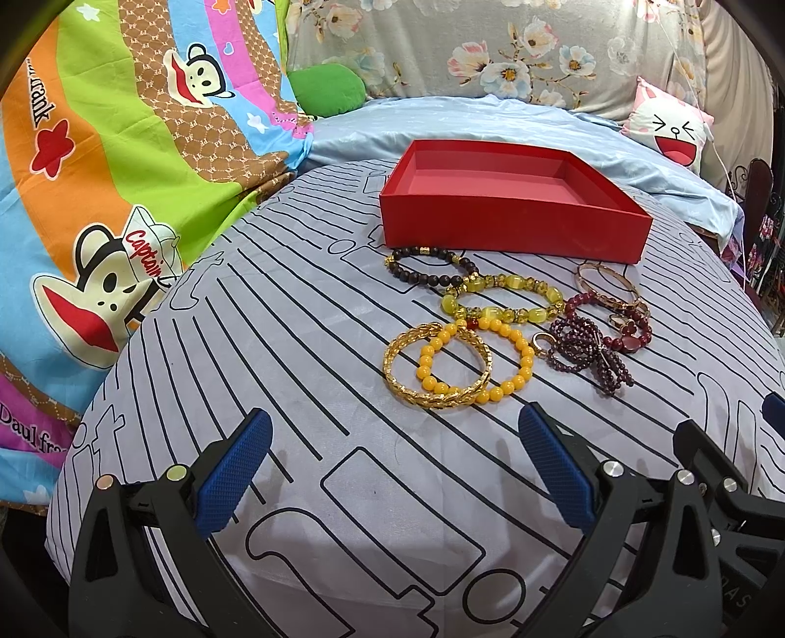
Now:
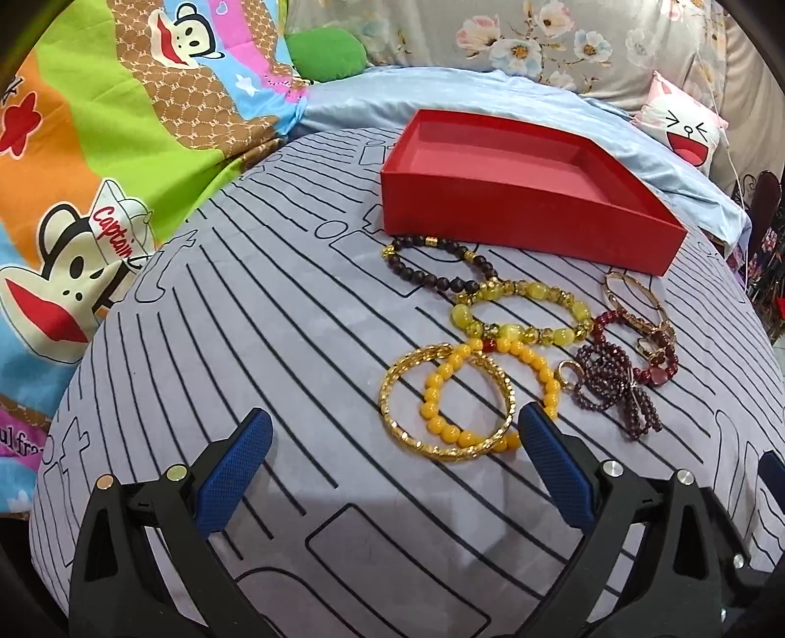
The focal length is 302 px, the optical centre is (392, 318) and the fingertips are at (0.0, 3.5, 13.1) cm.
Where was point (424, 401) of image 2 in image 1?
[419, 366]
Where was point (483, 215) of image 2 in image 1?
[469, 225]
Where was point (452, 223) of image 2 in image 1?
[443, 233]
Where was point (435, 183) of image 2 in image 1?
[427, 201]
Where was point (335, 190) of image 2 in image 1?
[344, 215]
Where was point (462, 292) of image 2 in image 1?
[449, 285]
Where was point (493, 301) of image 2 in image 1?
[477, 293]
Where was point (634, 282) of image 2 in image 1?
[607, 271]
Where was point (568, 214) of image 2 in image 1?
[545, 218]
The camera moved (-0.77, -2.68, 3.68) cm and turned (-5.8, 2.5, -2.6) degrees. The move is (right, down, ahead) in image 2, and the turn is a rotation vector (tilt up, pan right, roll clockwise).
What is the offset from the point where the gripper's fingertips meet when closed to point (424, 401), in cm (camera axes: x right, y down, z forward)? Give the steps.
Match in image 1: (419, 366)
Lens distortion: small
Without the rotation = (419, 366) rotated by (5.8, -2.5, 2.6) degrees = (404, 336)
Parallax in y = 336 - 401 = -65 px
Pixels from centre = 336 - 318 = 18 px
Depth = (focal length * move down - pixels from centre * move ahead) / parallax = (302 * (-2.68) - 18 * 3.68) / (-65) = (-809.36 - 66.24) / (-65) = -875.6 / (-65) = 13.5 cm
Right of the camera = (x - centre x) * depth / focal length = (424 - 392) * 13.5 / 302 = 1.4 cm
Down from the camera = (y - centre y) * depth / focal length = (401 - 318) * 13.5 / 302 = 3.7 cm
From the fingertips = (right, down, depth) - fingertips = (1.4, 3.7, 13.5) - (0.0, 3.5, 13.1) = (1.4, 0.2, 0.4) cm
Between the fingers? yes
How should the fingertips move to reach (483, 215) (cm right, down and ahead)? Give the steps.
Match in image 1: (469, 225)
Lens distortion: too large to triangulate
Estimated depth ≈ 18.3 cm
Right of the camera ≈ 5.9 cm
Down from the camera ≈ -6.8 cm
From the fingertips = (right, down, depth) - fingertips = (5.9, -6.8, 18.3) - (0.0, 3.5, 13.1) = (5.9, -10.3, 5.2) cm
Between the fingers? no
